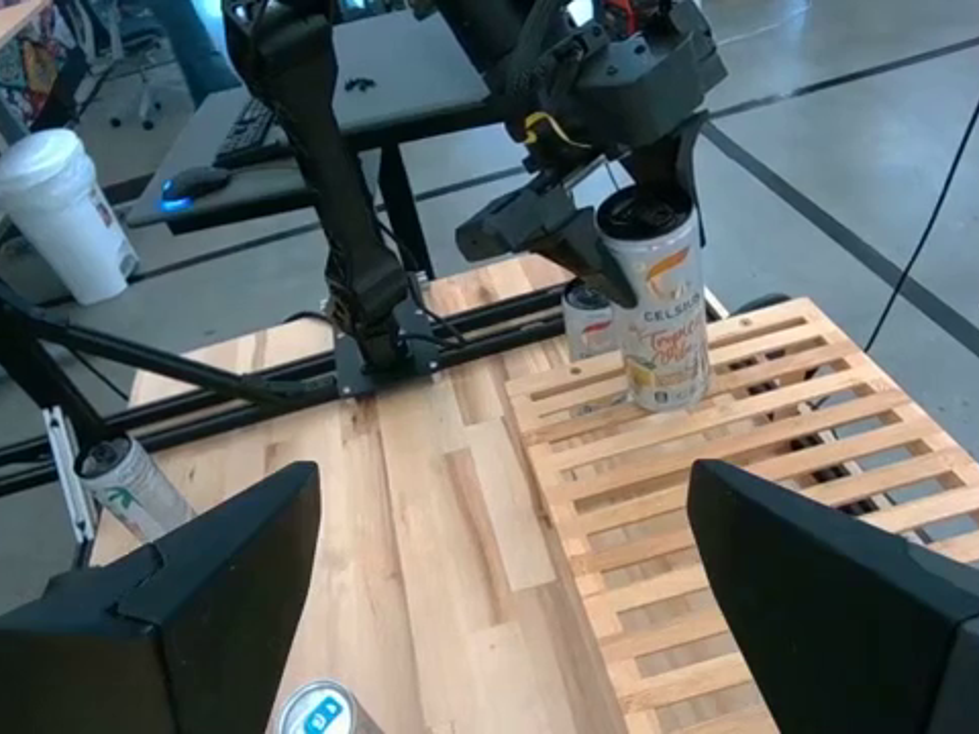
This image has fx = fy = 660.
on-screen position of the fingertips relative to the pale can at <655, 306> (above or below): below
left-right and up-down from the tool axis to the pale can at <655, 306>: right by 0.114 m and down by 0.046 m
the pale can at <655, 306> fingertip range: 0.314 m
